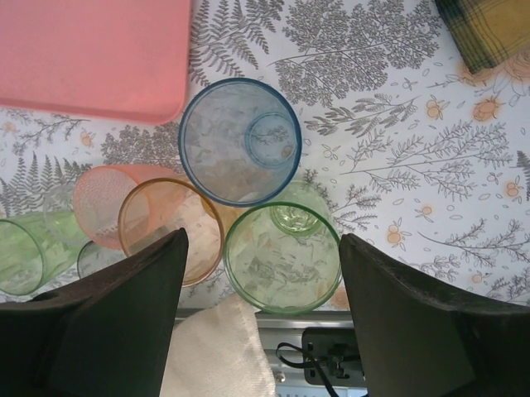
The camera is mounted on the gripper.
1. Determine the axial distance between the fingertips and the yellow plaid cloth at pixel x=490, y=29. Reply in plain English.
Along the gripper's pointing direction, the yellow plaid cloth at pixel x=490, y=29 lies ahead of the fingertips by 0.199 meters.
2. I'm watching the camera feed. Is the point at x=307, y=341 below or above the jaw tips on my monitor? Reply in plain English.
The point at x=307, y=341 appears below the jaw tips in the photo.
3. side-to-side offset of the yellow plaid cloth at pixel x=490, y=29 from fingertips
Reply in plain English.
Relative to the jaws, the side-to-side position of the yellow plaid cloth at pixel x=490, y=29 is 0.187 meters to the right.
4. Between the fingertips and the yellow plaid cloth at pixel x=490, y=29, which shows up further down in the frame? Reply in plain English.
In the frame, the fingertips appear further down.
